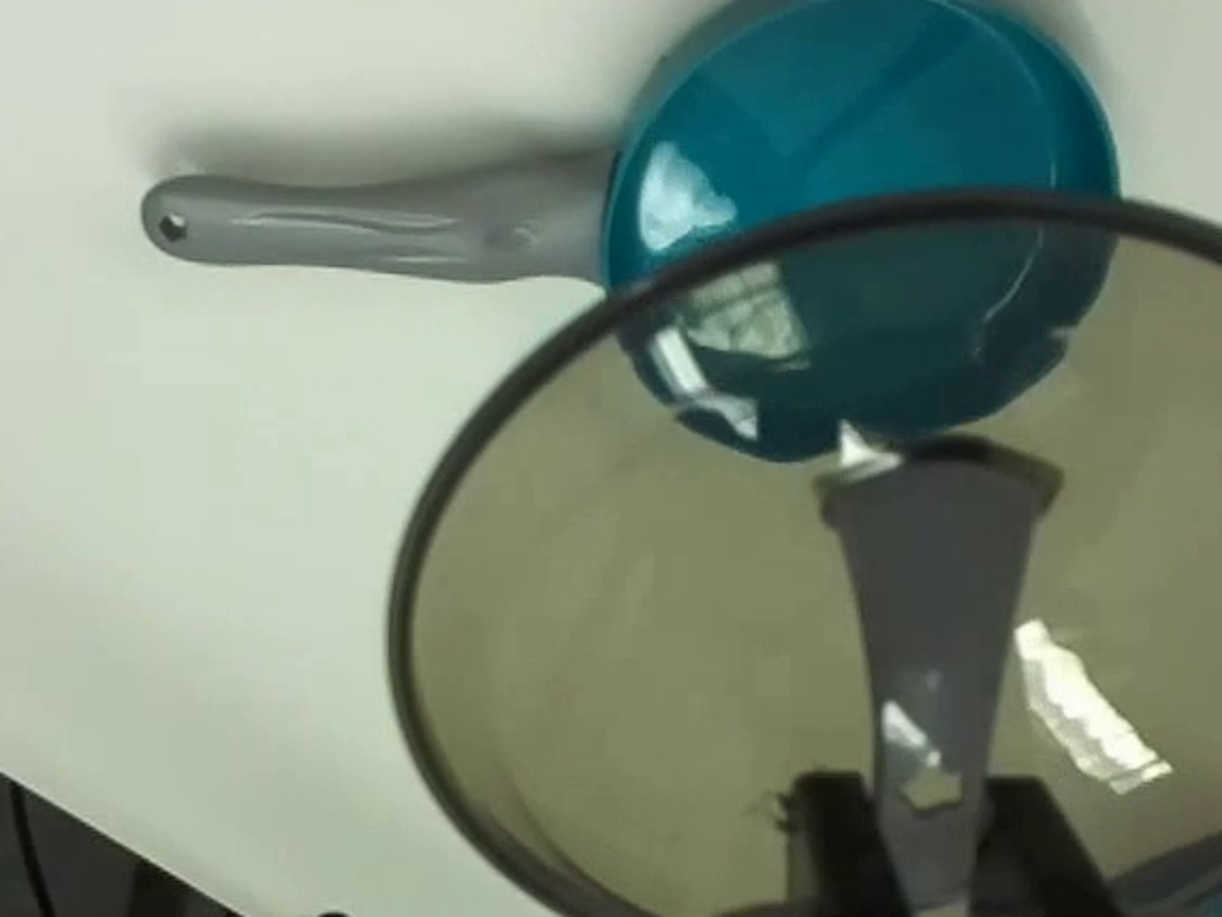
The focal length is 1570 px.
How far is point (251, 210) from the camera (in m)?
0.344
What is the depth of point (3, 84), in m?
0.339
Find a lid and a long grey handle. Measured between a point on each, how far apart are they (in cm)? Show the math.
Lid: pixel (947, 635), depth ≈ 17.0 cm
Long grey handle: pixel (492, 223), depth ≈ 34.8 cm
Difference in the image plane ≈ 11.6 cm
Depth difference = 34.8 - 17.0 = 17.8 cm
Straight-line distance = √(difference in the image plane² + depth difference²) = √(11.6² + 17.8²) = 21.2 cm
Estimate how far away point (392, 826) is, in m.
0.508
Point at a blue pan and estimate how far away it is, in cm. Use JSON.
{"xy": [862, 84], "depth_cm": 33.6}
